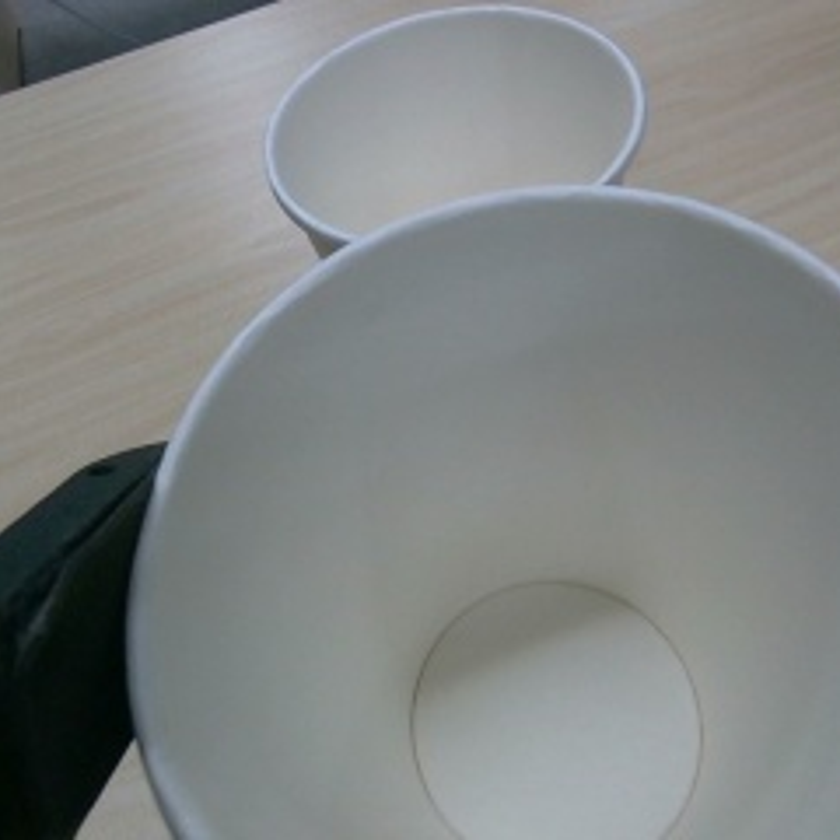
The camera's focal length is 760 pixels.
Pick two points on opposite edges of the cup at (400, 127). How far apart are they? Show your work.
Real size ≈ 7.3 cm
Edges: (267, 160), (634, 70)
Apparent size = sqrt((634 - 267)^2 + (160 - 70)^2) = 378 px
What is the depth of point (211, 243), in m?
0.277
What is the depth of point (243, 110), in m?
0.324
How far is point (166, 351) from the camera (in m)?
0.250
